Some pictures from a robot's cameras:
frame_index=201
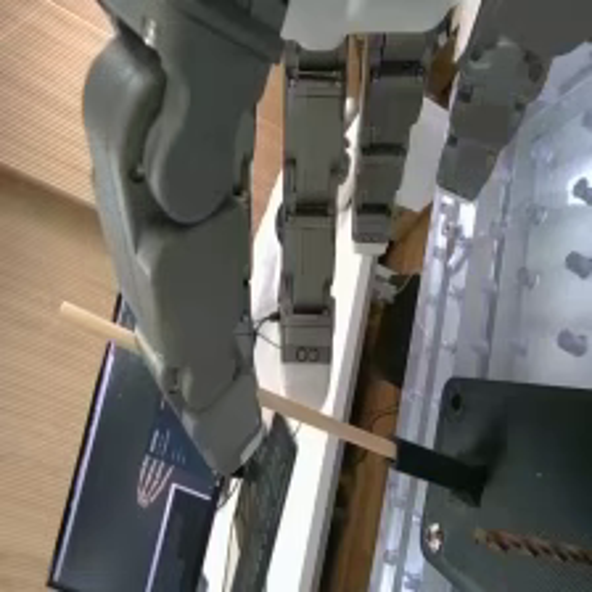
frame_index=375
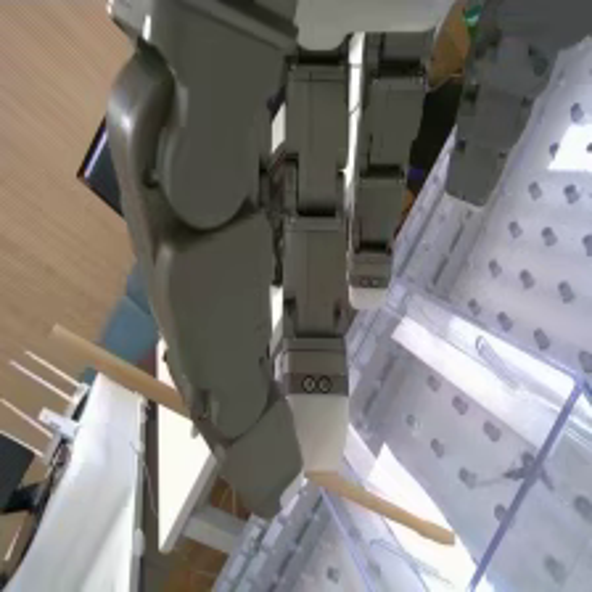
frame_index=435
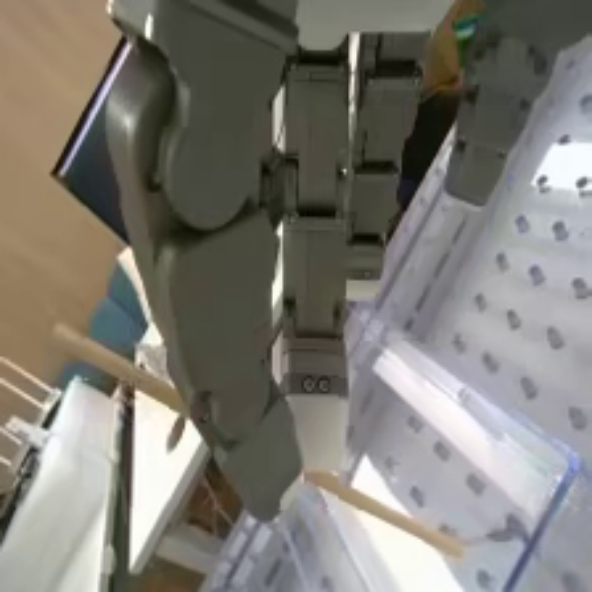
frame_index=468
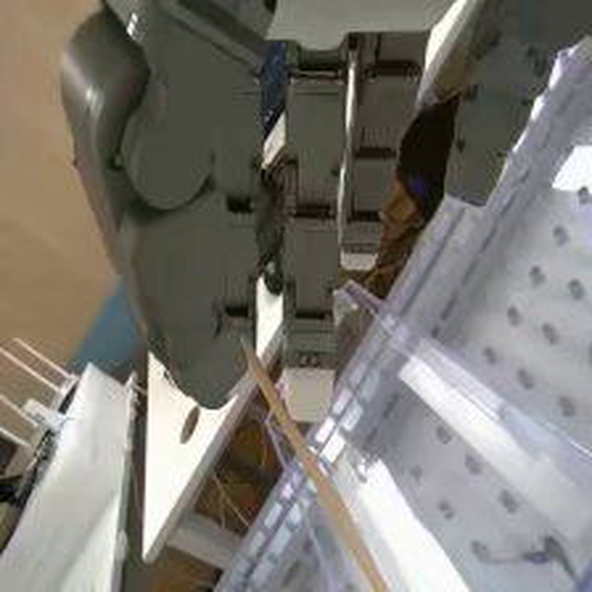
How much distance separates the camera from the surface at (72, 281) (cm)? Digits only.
233.4

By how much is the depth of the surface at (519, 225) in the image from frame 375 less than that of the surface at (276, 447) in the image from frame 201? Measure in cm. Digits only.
46.2

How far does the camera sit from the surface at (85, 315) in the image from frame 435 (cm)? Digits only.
237.4

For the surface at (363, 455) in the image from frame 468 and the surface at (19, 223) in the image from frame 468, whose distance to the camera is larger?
surface at (19, 223) in the image from frame 468

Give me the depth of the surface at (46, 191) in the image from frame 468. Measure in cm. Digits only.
219.6

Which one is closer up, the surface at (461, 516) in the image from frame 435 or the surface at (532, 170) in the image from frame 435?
surface at (461, 516) in the image from frame 435

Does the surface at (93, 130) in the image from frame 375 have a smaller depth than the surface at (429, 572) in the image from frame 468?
nope

